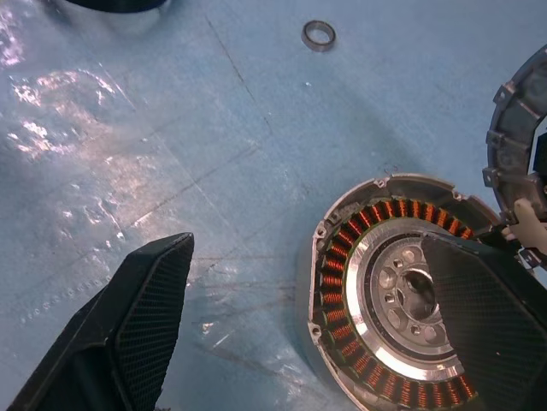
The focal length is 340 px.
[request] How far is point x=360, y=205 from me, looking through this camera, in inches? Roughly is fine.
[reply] ~6 in
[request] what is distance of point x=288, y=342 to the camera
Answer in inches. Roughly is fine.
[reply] ~6 in
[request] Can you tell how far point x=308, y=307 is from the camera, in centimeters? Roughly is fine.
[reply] ~12 cm
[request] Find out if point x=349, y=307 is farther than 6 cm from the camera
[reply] yes
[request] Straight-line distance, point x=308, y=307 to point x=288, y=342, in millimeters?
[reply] ~34 mm
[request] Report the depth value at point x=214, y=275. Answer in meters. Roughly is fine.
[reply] ~0.15 m
